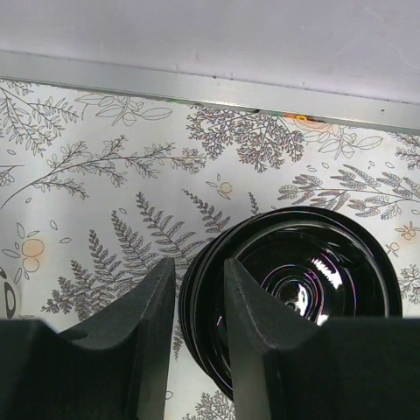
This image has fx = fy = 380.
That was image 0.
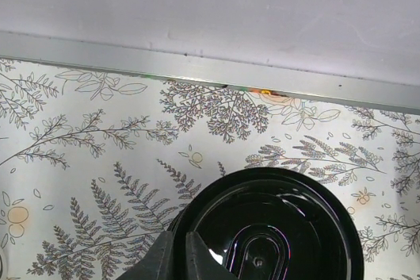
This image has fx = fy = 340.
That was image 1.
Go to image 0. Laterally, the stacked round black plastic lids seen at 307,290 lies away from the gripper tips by 4.6 cm right.
